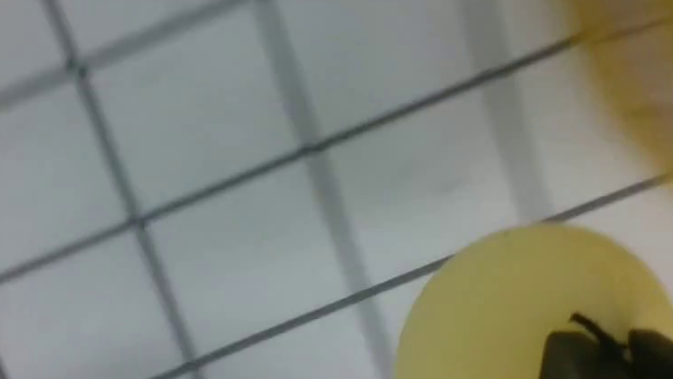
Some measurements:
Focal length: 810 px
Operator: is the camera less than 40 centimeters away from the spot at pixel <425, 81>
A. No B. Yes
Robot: B. Yes
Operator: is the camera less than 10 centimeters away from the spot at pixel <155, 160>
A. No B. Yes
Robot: A. No
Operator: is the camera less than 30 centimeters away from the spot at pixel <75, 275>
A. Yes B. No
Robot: A. Yes
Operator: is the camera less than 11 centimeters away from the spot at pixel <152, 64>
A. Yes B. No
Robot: B. No
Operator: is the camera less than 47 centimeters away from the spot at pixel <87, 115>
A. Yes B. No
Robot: A. Yes
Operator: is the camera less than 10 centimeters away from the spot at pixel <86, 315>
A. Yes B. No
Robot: B. No
